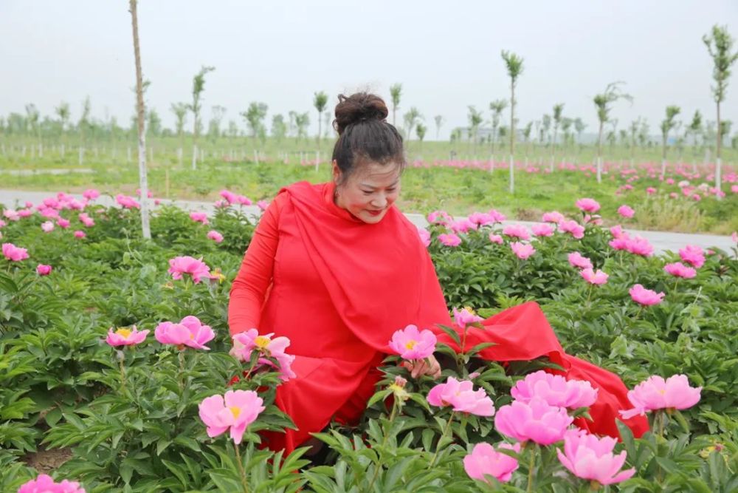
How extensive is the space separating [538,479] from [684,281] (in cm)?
311

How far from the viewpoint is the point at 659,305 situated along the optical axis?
10.9 ft

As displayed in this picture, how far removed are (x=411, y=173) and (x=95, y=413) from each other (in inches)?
742

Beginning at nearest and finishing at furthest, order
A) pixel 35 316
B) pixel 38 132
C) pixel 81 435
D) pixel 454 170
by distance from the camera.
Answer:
pixel 81 435, pixel 35 316, pixel 454 170, pixel 38 132

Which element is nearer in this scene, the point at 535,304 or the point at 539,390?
the point at 539,390

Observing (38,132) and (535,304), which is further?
(38,132)

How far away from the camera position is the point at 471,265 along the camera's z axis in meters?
3.99

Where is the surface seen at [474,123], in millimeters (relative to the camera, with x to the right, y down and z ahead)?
(4270, -4939, 25234)

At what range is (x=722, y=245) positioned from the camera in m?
8.50

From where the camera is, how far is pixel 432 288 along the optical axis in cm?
225

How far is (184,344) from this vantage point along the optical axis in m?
1.53

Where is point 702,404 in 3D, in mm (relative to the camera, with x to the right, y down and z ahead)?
(1357, 643, 2549)

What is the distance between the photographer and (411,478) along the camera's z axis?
1.29 meters

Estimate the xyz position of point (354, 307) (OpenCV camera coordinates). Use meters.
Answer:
(-0.05, 0.20, 2.05)

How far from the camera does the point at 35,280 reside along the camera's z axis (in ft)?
9.27

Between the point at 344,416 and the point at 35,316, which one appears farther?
the point at 35,316

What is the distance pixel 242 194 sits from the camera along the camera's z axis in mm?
15016

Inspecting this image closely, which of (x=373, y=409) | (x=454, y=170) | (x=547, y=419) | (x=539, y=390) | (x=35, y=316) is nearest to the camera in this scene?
(x=547, y=419)

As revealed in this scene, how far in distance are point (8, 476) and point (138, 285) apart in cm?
227

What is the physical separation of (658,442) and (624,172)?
67.8ft

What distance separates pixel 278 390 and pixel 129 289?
2024 millimetres

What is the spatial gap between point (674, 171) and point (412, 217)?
14.8 m

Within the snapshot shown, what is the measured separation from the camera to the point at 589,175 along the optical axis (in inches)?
798
